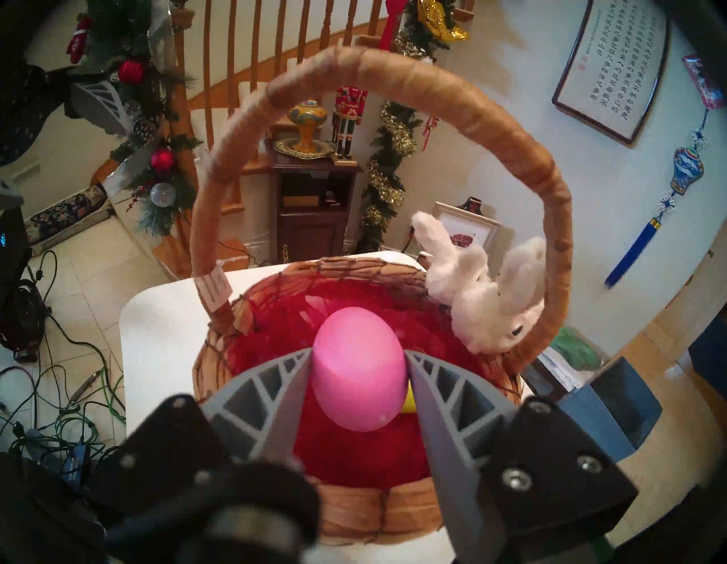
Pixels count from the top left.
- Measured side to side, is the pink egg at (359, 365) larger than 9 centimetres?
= no
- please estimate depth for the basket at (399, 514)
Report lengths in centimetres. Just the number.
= 12.1
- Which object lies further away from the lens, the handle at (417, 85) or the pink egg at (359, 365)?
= pink egg
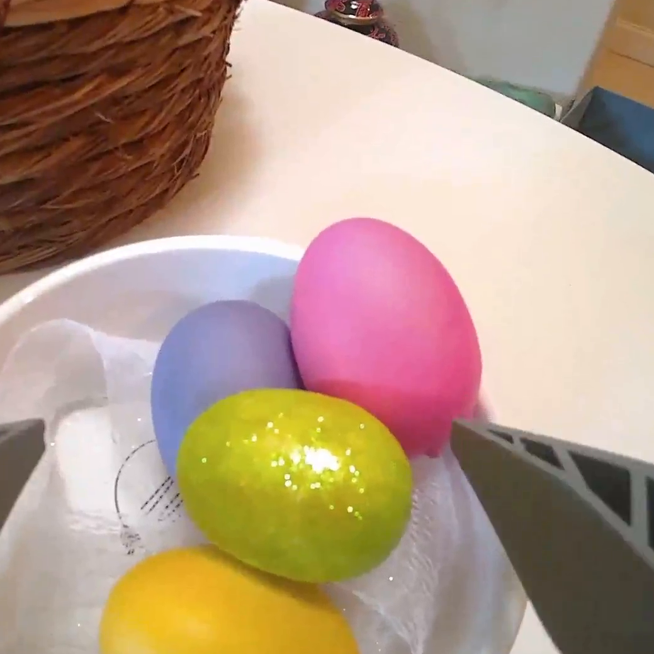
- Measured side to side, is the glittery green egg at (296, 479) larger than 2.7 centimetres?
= yes
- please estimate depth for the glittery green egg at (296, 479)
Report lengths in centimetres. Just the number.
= 10.1
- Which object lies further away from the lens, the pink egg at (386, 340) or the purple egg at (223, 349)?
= purple egg
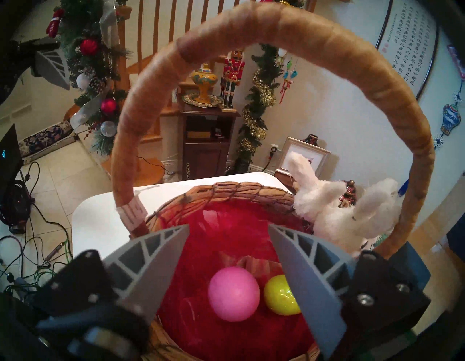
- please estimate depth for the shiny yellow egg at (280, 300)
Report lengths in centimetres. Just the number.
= 13.2
